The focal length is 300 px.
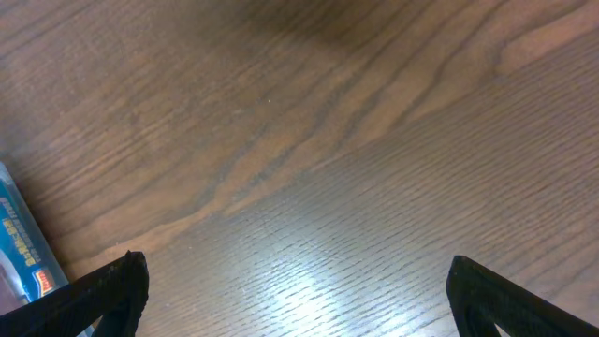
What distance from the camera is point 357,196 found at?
22.5 cm

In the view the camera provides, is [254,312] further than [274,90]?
Yes

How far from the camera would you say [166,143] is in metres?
0.237

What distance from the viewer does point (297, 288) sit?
23.9cm

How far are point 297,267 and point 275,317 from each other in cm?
4.8

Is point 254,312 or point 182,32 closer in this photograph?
point 182,32

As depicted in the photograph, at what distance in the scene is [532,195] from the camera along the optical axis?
0.692 ft

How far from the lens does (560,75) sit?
200 mm

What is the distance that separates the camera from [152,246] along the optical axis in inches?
9.82

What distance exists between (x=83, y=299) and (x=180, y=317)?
0.216 metres

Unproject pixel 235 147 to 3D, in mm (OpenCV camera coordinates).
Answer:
(-47, -15, 231)

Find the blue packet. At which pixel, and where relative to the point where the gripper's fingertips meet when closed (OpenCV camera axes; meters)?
[22, 244], offset (-0.217, 0.027, 0.144)

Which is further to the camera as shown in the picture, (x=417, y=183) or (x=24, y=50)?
(x=24, y=50)

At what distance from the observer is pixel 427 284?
0.745 ft

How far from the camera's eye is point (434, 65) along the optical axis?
20.8cm

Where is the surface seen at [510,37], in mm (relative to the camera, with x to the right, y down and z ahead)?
(142, -86, 200)

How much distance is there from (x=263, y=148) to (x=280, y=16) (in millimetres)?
95

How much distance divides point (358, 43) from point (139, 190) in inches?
7.99
